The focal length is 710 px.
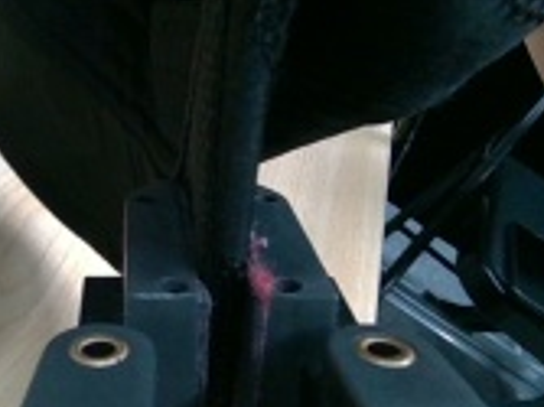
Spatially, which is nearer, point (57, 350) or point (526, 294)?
point (57, 350)

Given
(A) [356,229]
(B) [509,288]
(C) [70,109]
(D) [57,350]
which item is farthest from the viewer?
(B) [509,288]

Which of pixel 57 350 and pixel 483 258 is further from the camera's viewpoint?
pixel 483 258

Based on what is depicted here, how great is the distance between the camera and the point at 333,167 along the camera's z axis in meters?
0.380

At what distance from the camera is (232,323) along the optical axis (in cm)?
8.9

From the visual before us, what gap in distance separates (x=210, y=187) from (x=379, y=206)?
0.304m

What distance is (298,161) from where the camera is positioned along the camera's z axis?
1.202ft

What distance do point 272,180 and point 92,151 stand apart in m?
0.202

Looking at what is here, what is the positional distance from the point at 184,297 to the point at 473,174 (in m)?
0.997

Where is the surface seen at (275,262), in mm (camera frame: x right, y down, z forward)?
(0, 7, 88)

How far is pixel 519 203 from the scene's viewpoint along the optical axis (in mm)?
990

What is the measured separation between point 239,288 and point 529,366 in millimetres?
874

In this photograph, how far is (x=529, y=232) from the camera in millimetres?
948

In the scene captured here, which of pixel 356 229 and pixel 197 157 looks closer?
pixel 197 157

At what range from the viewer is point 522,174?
105.6 cm

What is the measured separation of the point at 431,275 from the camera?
100.8cm

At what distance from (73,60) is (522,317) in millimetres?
794

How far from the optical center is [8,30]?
0.132m

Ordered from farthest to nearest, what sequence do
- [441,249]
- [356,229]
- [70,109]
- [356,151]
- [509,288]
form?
[441,249]
[509,288]
[356,151]
[356,229]
[70,109]

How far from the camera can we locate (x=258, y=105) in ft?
0.266

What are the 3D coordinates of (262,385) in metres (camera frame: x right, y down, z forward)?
(-0.001, 0.021, 0.082)

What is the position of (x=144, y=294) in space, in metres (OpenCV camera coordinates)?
(-0.014, 0.010, 0.078)

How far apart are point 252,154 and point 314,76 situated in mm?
14
